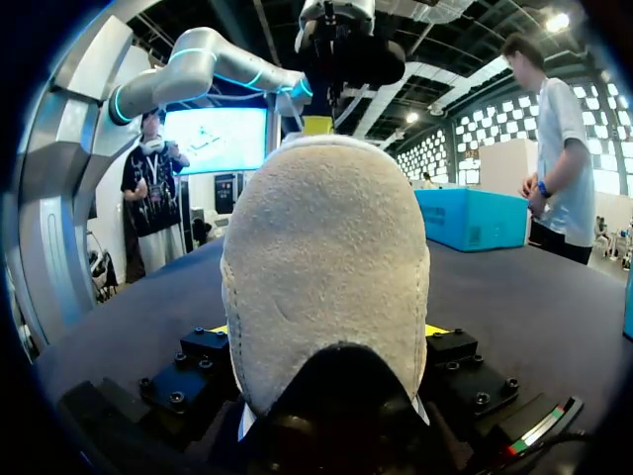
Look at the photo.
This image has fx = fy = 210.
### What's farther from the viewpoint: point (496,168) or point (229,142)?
point (496,168)

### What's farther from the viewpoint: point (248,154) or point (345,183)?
point (248,154)

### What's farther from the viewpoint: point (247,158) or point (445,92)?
point (445,92)

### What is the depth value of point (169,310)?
0.18 m

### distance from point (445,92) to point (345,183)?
6.77 m

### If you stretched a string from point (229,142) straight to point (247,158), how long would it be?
0.25 m

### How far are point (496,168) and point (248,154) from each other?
5.84 m

